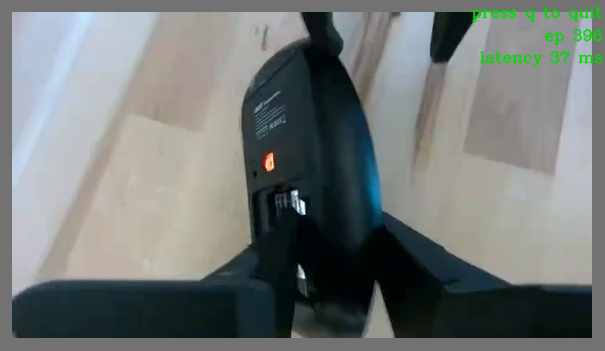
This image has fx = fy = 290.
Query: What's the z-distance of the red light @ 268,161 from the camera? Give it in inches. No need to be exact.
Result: 4 in
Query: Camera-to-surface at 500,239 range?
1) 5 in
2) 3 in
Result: 1
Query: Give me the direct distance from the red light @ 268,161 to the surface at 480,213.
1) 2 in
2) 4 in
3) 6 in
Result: 2
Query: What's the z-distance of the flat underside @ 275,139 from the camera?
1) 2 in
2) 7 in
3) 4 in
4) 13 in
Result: 3
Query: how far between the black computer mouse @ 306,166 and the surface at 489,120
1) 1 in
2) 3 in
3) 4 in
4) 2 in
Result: 3
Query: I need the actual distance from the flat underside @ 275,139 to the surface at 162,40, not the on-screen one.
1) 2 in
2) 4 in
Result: 2
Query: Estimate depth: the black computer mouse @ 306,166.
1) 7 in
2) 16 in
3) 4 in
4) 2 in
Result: 3
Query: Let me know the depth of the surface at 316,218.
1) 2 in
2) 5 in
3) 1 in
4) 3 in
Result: 4
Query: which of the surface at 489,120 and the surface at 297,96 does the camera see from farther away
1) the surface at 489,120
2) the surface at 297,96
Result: 1
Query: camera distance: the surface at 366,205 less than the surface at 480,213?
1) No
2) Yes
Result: 2
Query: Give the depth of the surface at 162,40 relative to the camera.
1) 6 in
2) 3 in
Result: 1
